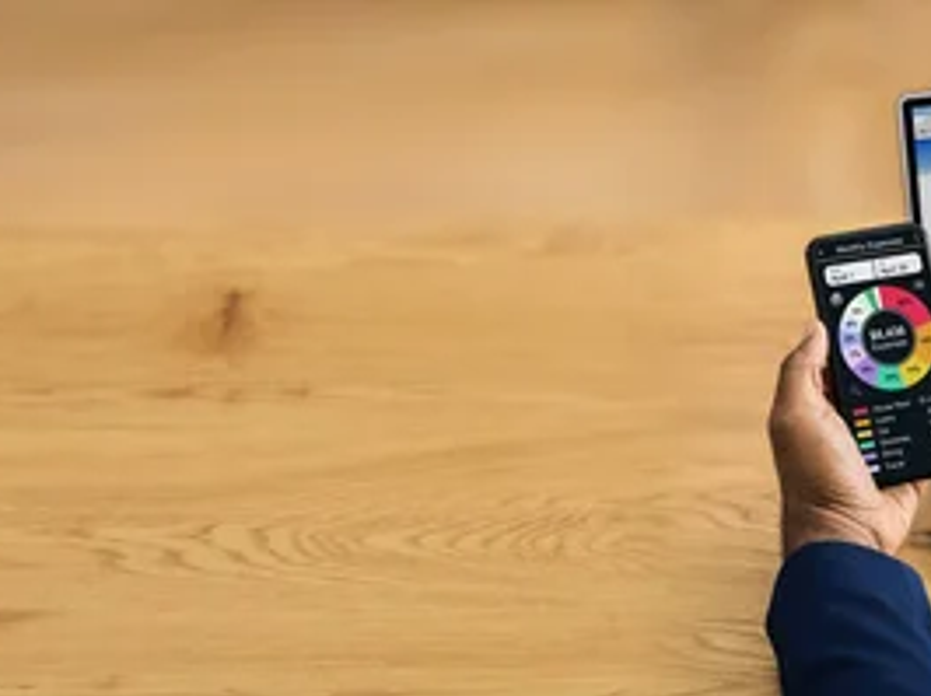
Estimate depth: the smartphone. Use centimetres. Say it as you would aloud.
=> one hundred ninety-one centimetres
